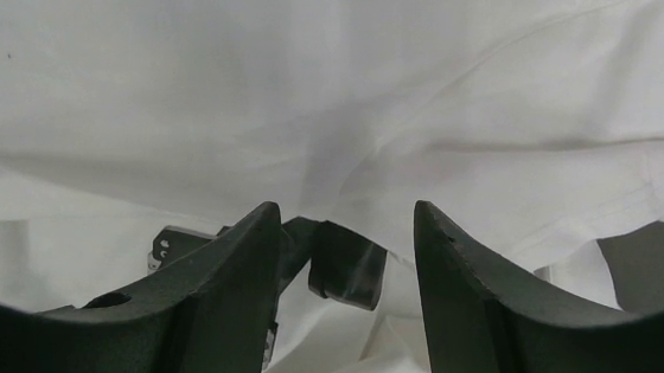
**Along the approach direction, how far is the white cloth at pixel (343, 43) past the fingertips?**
About 5.7 cm.

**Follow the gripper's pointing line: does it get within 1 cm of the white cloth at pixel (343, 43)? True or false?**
false

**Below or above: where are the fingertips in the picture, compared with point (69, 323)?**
Above.

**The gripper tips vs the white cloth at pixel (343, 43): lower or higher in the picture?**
Lower.

